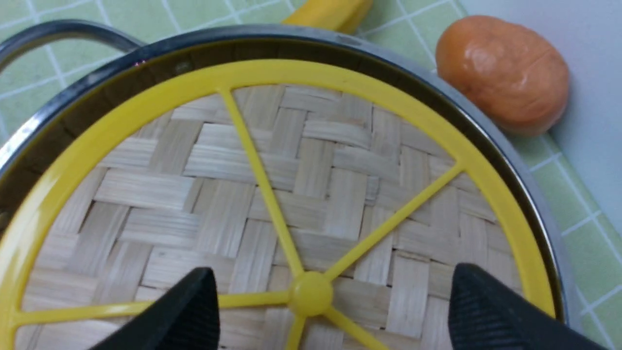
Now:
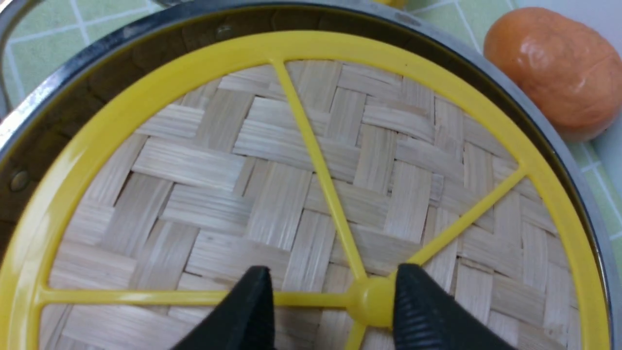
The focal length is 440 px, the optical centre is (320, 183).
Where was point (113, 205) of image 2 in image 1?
[78, 232]
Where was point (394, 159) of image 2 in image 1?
[332, 167]
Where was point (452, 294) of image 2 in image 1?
[390, 284]
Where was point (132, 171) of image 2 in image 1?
[94, 200]
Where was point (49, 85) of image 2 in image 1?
[24, 132]
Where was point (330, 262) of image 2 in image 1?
[273, 264]
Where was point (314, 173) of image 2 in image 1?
[256, 186]
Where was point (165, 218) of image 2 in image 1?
[123, 239]
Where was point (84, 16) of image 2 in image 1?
[62, 68]
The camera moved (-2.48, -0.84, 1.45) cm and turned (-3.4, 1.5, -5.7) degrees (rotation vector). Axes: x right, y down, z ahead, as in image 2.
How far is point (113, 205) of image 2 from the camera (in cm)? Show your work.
In image 1: (78, 232)
Lens distortion: small
Without the rotation = (78, 232) rotated by (3.4, -1.5, 5.7) degrees = (61, 181)
Parallax in x = 61 − 113 = -52 px
Pixels from centre = 61 − 320 = -259 px
Depth = (focal length × move right − pixels from centre × move ahead) / parallax = (440 × (-2.48) − (-259) × 1.45) / (-52) = (-1091.2 − (-375.55)) / (-52) = -715.65 / (-52) = 13.8 cm
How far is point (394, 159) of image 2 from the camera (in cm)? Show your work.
In image 1: (332, 167)
Lens distortion: small
Without the rotation = (332, 167) rotated by (3.4, -1.5, 5.7) degrees = (323, 142)
Parallax in x = 323 − 394 = -71 px
Pixels from centre = 323 − 320 = 3 px
Depth = (focal length × move right − pixels from centre × move ahead) / parallax = (440 × (-2.48) − 3 × 1.45) / (-71) = (-1091.2 − 4.35) / (-71) = -1095.55 / (-71) = 15.4 cm
